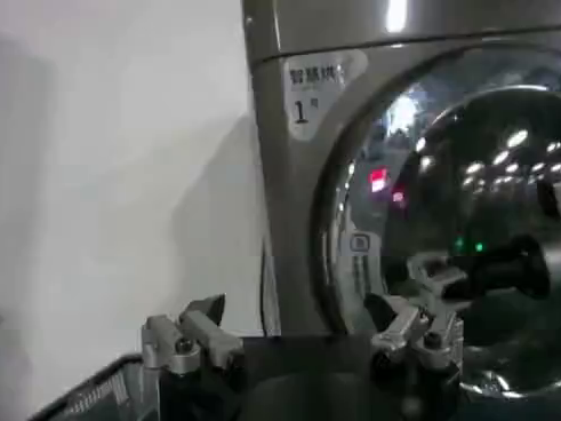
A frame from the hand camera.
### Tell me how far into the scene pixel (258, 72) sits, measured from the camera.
58 cm

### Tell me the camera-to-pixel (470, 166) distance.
58 cm

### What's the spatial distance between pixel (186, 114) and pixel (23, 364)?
103 cm

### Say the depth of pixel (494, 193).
58 cm

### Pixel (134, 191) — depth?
133 cm

